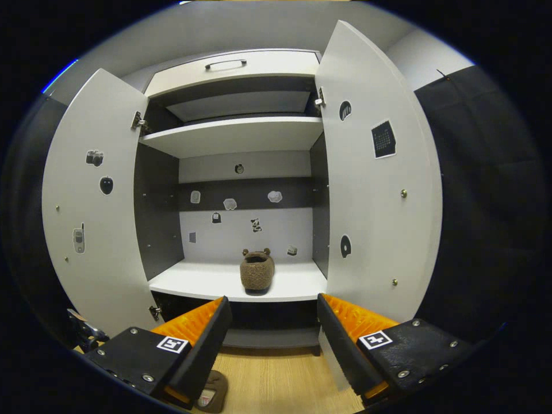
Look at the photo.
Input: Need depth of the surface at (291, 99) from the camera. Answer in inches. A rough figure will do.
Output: 21
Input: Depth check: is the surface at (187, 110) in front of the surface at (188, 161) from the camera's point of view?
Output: yep
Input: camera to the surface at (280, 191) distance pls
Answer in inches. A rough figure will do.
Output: 26
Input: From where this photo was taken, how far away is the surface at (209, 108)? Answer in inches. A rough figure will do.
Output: 21
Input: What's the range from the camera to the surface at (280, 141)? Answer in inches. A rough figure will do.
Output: 22
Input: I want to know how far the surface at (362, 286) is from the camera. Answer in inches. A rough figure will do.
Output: 8
